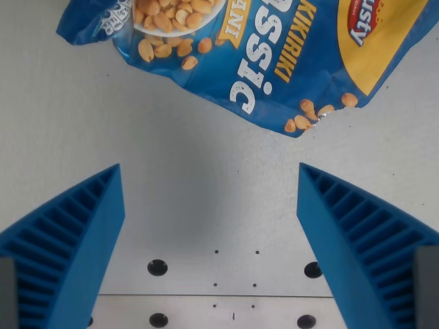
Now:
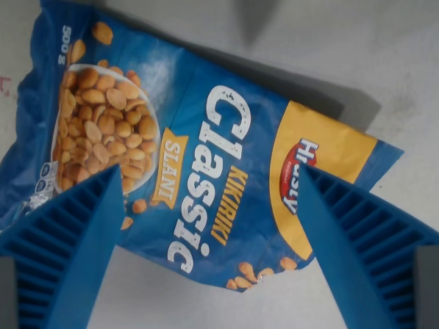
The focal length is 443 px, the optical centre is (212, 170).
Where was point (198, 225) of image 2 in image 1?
[262, 63]
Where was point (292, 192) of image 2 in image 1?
[360, 23]
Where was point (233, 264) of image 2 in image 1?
[294, 102]
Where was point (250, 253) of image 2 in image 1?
[312, 90]
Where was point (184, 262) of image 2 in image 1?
[246, 102]
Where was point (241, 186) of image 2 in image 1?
[308, 21]
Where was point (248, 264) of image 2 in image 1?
[310, 101]
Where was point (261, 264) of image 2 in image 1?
[322, 101]
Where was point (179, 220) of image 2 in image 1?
[243, 59]
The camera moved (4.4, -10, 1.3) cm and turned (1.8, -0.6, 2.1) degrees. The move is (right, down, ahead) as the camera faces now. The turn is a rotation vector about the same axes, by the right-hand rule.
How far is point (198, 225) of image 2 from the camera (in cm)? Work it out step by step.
Same point in image 1: (262, 63)
Lens distortion: small
Without the rotation = (262, 63) rotated by (-1.8, 0.6, -2.1) degrees = (263, 76)
Shift in y = 76 − 225 = -149 px
Pixels from centre = 76 − 170 = -94 px
Depth = (focal length × move down − pixels from centre × move ahead) ÷ shift = (443 × (-10) − (-94) × 1.3) ÷ (-149) = (-4430 − (-122.2)) ÷ (-149) = -4307.8 ÷ (-149) = 28.9 cm
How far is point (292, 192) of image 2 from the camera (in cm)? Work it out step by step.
Same point in image 1: (360, 23)
Lens distortion: small
Without the rotation = (360, 23) rotated by (-1.8, 0.6, -2.1) degrees = (358, 32)
Shift in y = 32 − 192 = -160 px
Pixels from centre = 32 − 170 = -138 px
Depth = (focal length × move down − pixels from centre × move ahead) ÷ shift = (443 × (-10) − (-138) × 1.3) ÷ (-160) = (-4430 − (-179.4)) ÷ (-160) = -4250.6 ÷ (-160) = 26.6 cm
